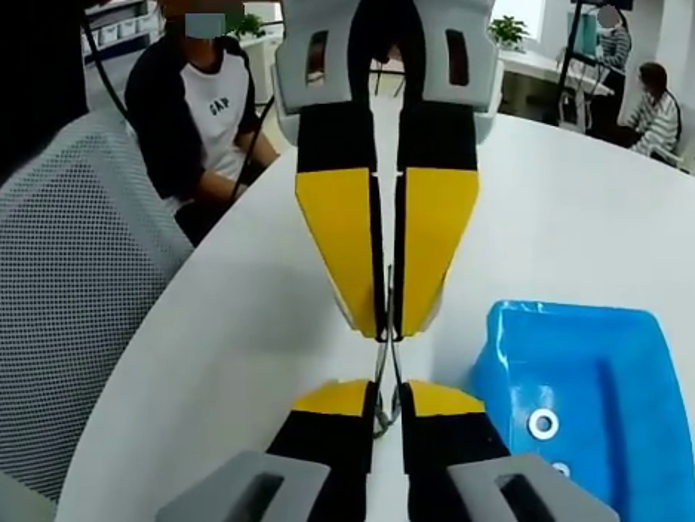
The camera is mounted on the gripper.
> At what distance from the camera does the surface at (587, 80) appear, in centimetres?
Looking through the camera, the surface at (587, 80) is about 124.2 cm away.
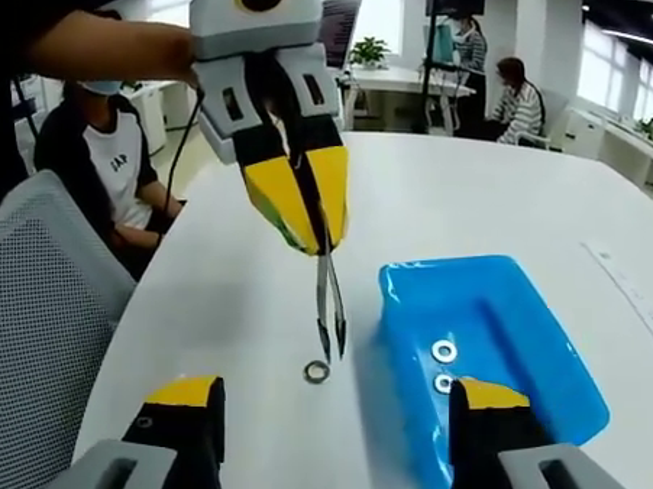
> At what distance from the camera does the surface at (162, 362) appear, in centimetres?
Looking through the camera, the surface at (162, 362) is about 20.7 cm away.
